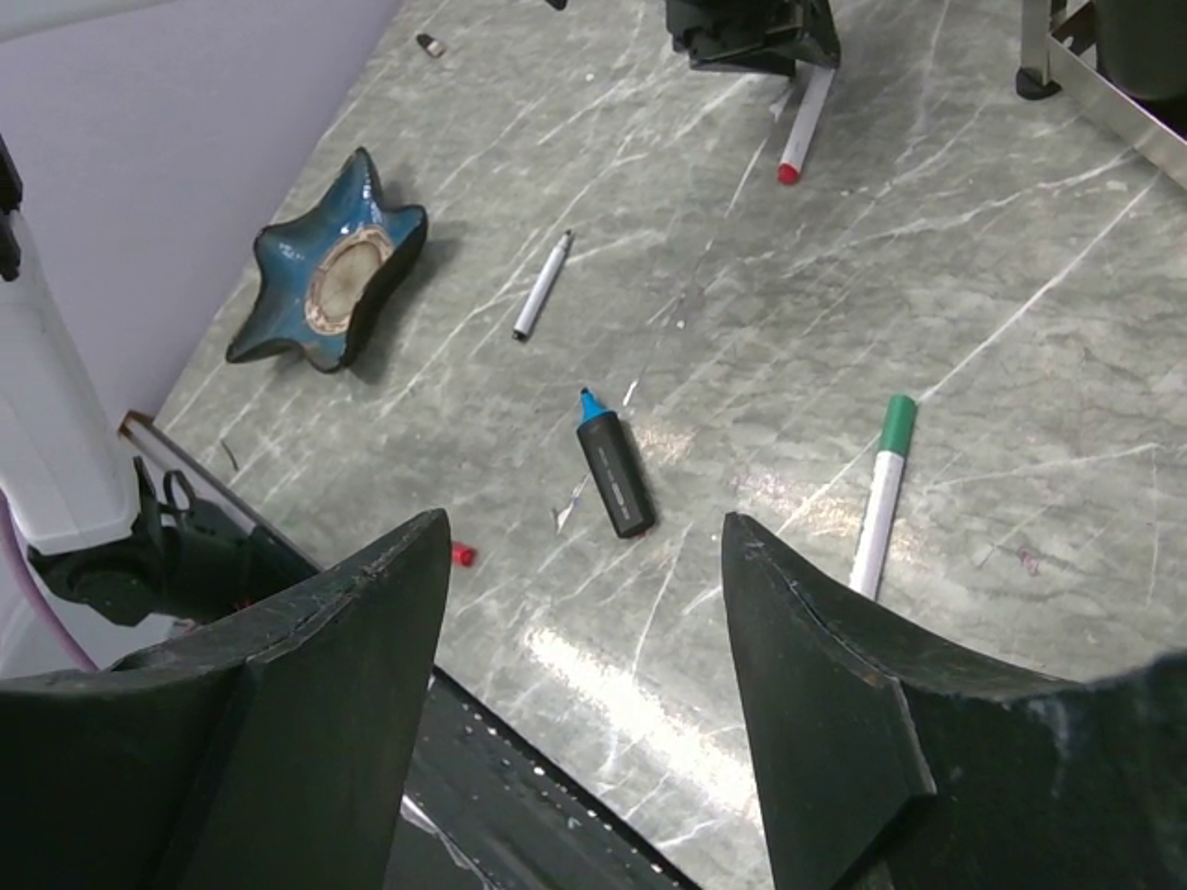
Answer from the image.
If this photo were mirrored left to right, would the blue star-shaped dish at (331, 264) end up on the left half?
No
Suppose a sheet of paper hides the photo's left half. Would most of the blue star-shaped dish at (331, 264) be hidden?
Yes
